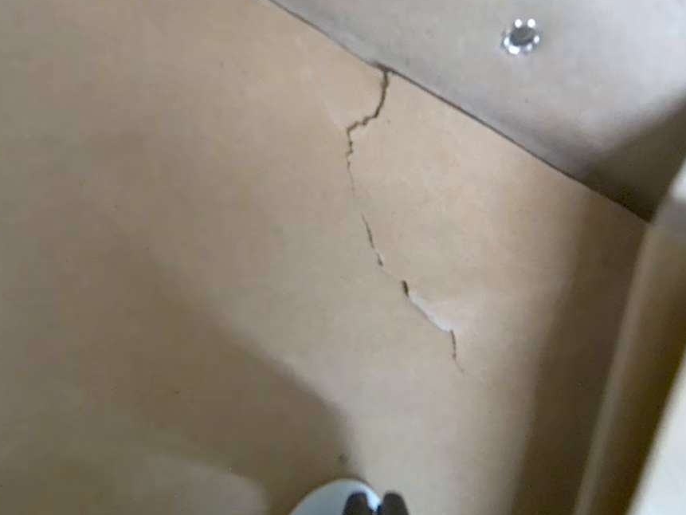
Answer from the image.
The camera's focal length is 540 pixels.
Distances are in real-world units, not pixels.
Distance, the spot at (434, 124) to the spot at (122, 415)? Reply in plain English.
Somewhere around 0.078 m.

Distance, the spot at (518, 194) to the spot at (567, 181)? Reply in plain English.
Somewhere around 0.018 m.

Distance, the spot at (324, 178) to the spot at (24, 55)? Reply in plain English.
Somewhere around 0.050 m.

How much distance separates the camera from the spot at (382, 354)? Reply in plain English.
The depth is 0.108 m.

